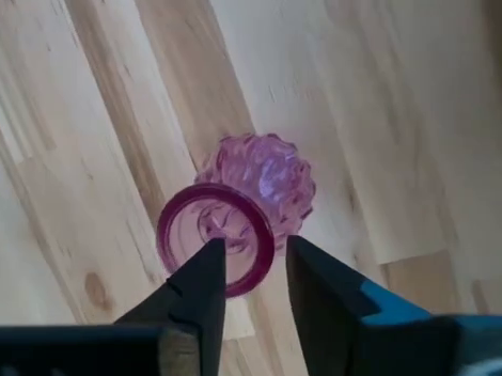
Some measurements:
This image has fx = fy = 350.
For the fingers to line up with the pink vase seen at (x=244, y=204), the hand should shift 0.4 centimeters left.
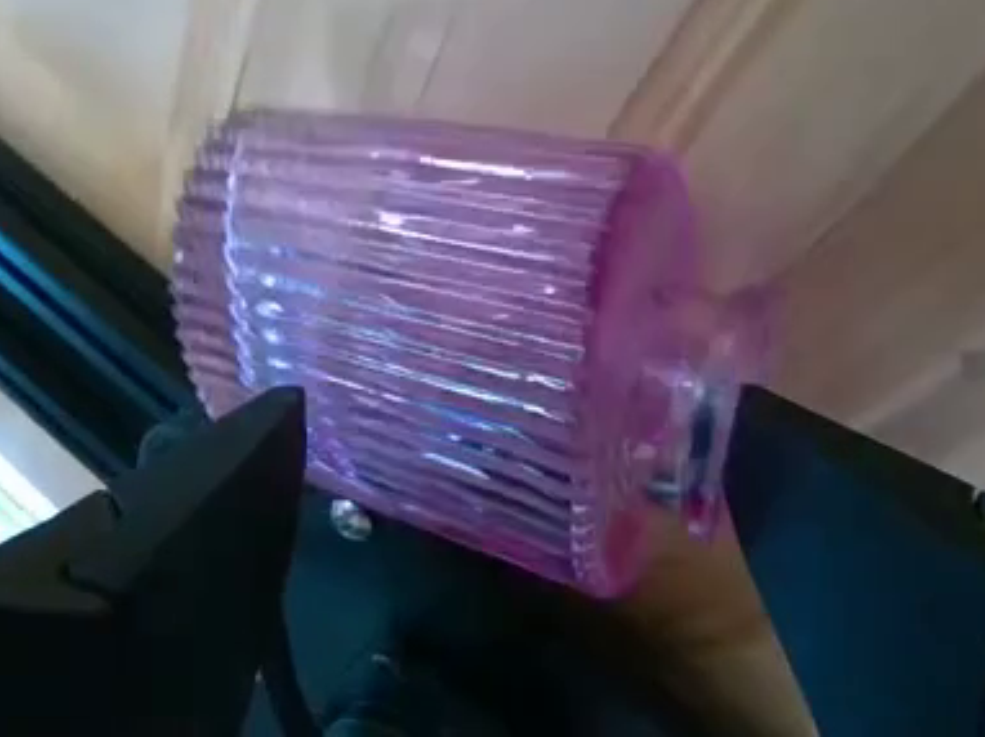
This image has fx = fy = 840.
For the fingers to line up with the pink vase seen at (x=437, y=271), the hand should shift 1.1 centimeters left.
